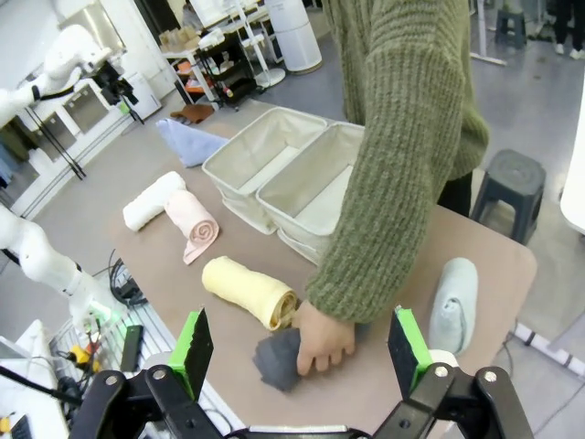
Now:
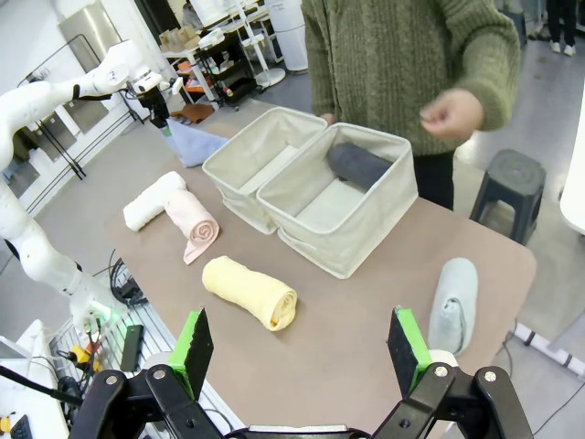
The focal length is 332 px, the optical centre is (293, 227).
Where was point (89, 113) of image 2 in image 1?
[89, 113]
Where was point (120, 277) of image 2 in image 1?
[119, 277]
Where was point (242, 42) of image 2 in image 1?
[242, 42]
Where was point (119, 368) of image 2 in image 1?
[119, 368]
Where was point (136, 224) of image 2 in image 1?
[136, 224]
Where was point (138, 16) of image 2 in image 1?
[138, 16]
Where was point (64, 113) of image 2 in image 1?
[64, 113]
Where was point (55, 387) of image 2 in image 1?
[54, 387]
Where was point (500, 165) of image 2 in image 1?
[500, 165]
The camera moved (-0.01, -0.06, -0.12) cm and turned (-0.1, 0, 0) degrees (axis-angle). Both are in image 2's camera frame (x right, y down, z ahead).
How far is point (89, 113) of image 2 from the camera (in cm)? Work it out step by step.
Match in image 1: (89, 113)
Lens distortion: too large to triangulate
Estimated depth ≈ 352.2 cm
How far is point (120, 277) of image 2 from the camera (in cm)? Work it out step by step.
Match in image 1: (119, 277)
Lens distortion: too large to triangulate
Estimated depth ≈ 104.7 cm
